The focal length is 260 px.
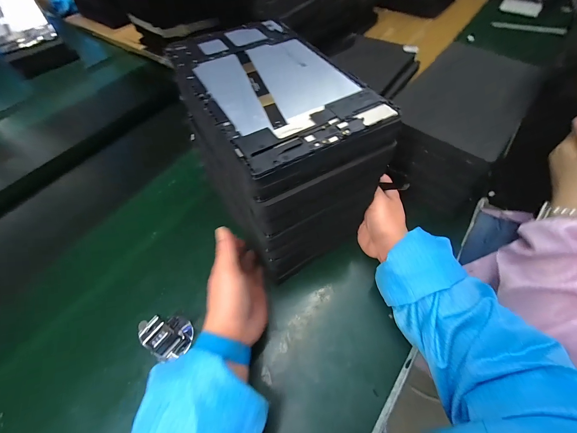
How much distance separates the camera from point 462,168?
1.096ft

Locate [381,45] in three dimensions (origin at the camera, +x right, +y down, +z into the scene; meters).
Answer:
(0.209, -0.385, 0.588)

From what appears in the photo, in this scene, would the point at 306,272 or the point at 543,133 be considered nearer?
the point at 306,272

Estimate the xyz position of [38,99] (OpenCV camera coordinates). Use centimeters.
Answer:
(-69.7, -32.6, 73.0)

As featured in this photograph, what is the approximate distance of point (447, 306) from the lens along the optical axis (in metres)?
0.28

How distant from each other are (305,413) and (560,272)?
1.175ft

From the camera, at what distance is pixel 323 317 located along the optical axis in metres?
0.35

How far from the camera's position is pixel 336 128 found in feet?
0.72

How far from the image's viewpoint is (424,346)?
285mm

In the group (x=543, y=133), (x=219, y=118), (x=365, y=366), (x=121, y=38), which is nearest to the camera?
(x=219, y=118)

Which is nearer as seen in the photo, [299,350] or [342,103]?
[342,103]

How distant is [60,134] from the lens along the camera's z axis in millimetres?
776

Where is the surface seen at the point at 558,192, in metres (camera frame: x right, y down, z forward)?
(0.360, -0.032, 0.349)

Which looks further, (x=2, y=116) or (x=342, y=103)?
(x=2, y=116)

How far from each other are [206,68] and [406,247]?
29.9cm

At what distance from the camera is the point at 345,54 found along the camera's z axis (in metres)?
0.57

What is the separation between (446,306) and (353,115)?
22.2 cm

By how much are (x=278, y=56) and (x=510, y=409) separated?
39.4 centimetres

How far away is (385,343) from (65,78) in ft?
3.46

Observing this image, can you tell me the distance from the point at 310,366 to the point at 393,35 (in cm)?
80.1

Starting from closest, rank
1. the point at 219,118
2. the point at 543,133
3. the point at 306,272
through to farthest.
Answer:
1. the point at 219,118
2. the point at 306,272
3. the point at 543,133

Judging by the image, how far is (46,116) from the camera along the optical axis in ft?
2.45

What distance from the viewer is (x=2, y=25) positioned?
0.73 m
